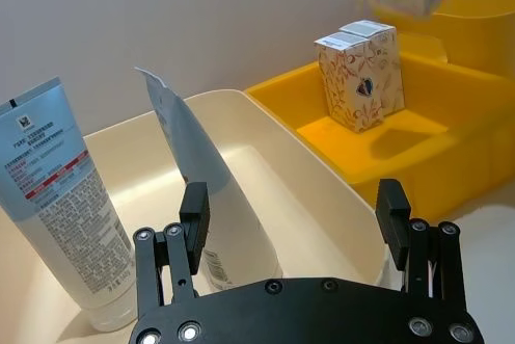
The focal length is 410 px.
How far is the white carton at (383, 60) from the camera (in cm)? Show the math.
Real size ~ 10.1 cm
Edge pixels: (363, 19), (403, 99)
Size in pixels = sqrt((403 - 363)**2 + (99 - 19)**2) = 89 px
Depth = focal length * real size / size in pixels = 410 * 10.1 / 89 = 46.5 cm
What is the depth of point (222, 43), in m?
0.468
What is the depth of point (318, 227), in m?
0.325
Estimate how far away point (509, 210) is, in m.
0.303
